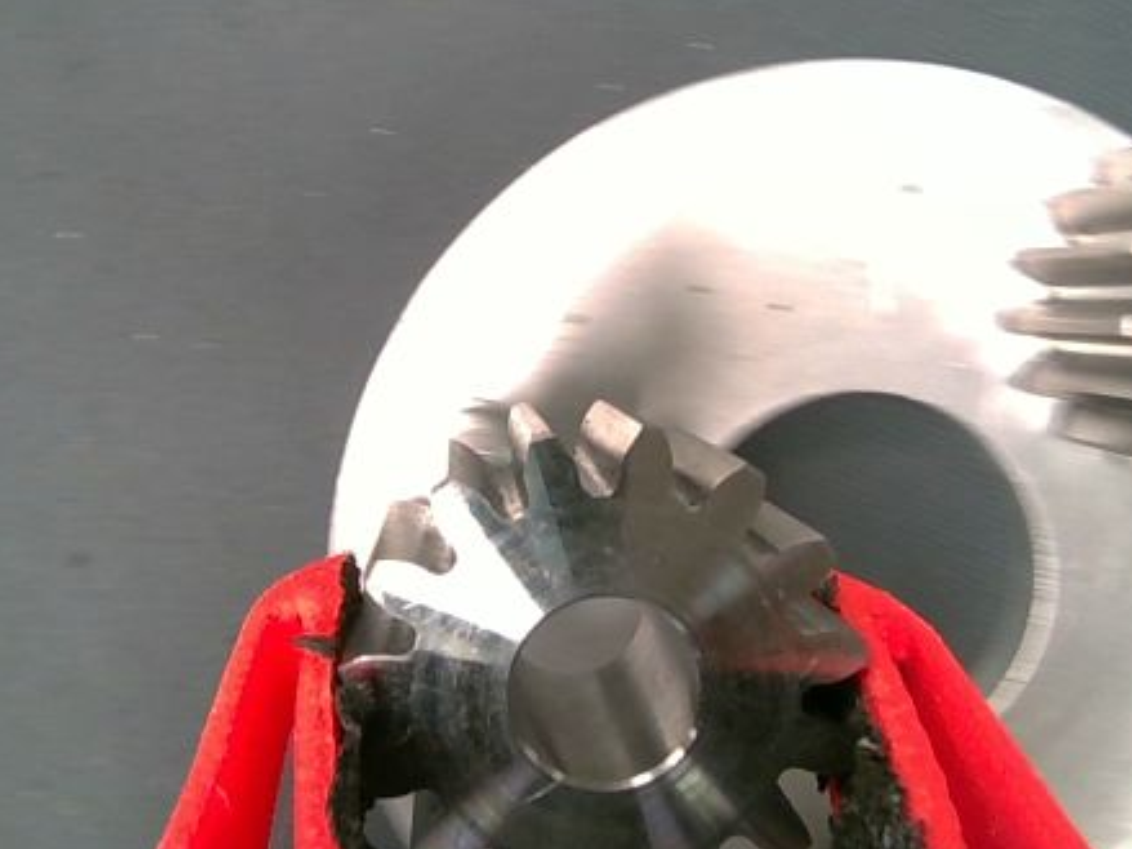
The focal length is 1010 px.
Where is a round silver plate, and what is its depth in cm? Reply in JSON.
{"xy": [764, 243], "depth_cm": 13.3}
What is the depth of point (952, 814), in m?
0.070
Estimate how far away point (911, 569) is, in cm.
14.2
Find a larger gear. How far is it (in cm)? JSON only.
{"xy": [586, 682], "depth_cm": 8.0}
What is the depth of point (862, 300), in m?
0.133
